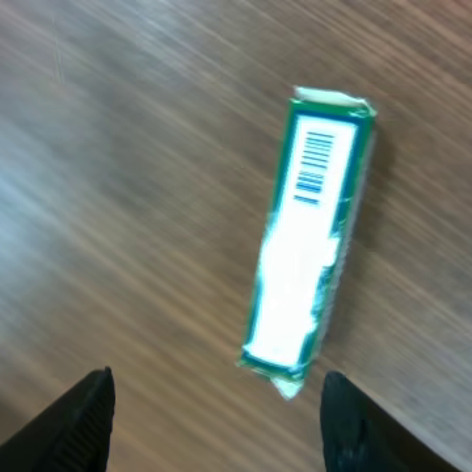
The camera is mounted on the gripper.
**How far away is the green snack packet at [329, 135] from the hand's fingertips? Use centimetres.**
7.9

